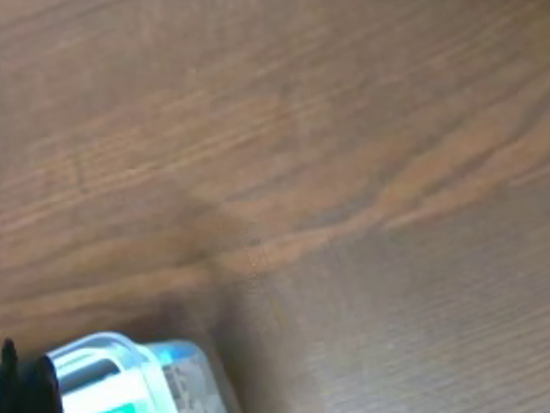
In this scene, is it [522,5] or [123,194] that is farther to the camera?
[123,194]

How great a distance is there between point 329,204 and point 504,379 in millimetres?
137

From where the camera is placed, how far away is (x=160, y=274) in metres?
0.405

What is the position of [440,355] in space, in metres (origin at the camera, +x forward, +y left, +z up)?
(0.352, -0.091, -0.082)

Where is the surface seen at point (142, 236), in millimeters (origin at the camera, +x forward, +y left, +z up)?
(411, 77, -18)

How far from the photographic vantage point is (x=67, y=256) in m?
0.424

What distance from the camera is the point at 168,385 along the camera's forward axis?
1.057ft

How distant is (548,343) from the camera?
33.5 cm

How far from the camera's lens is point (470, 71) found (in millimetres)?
361

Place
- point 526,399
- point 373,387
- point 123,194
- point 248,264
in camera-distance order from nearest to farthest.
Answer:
point 526,399 → point 373,387 → point 248,264 → point 123,194

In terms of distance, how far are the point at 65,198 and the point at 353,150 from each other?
0.182 meters

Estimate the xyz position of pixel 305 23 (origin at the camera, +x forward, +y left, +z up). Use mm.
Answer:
(393, -19, 111)

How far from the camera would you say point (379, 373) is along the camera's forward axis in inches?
14.23

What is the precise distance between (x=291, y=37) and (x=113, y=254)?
169mm

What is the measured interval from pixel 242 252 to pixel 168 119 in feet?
0.312

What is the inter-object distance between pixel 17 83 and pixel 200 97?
126mm

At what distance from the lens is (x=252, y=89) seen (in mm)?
399

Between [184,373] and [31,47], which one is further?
[31,47]

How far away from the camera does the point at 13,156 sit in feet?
1.453

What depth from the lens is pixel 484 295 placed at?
0.348 meters

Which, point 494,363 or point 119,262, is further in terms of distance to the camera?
point 119,262

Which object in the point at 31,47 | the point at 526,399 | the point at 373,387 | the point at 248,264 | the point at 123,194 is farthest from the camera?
the point at 31,47

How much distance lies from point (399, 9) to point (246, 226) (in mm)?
157
